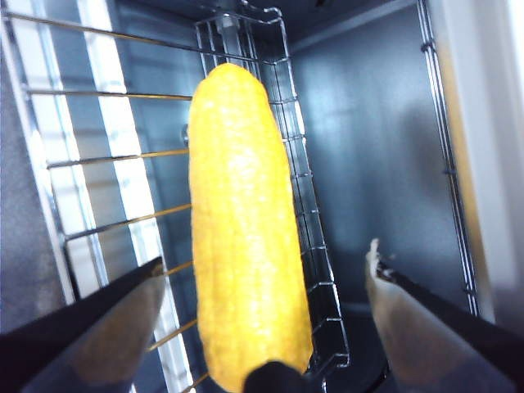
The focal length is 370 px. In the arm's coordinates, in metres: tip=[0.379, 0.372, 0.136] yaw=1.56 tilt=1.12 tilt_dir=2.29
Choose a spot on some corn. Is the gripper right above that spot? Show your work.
Corn: at (246, 246)
Going straight down, the gripper lands at: (268, 266)
Offset right in the image ≈ -0.018 m
Offset up in the image ≈ 0.005 m
Image right, in the arm's axes = (cos(yaw), sin(yaw)) = (cos(1.56), sin(1.56)) = (0.011, 1.000)
Image up, in the arm's axes = (-sin(yaw), cos(yaw)) = (-1.000, 0.011)
Move = offset right * image right + offset up * image up = -0.018 * (0.011, 1.000) + 0.005 * (-1.000, 0.011) = (-0.005, -0.018) m
Goal = tip + move = (0.379, 0.372) + (-0.005, -0.018) = (0.374, 0.354) m
Distance to move = sqrt((-0.005)^2 + (-0.018)^2) = 0.019 m
Lined up (within 0.02 m)? 0.019 < 0.02, so yes
